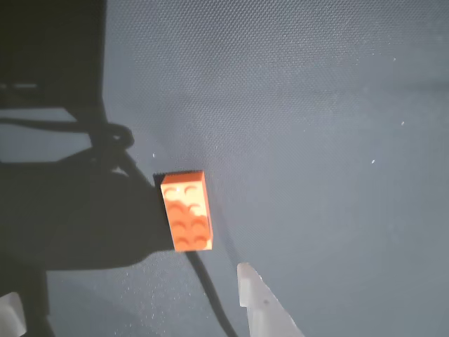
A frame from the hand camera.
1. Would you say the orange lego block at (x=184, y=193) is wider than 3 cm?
No.
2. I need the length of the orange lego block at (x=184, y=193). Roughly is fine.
3 cm.
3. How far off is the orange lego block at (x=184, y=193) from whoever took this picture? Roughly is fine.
10 cm.
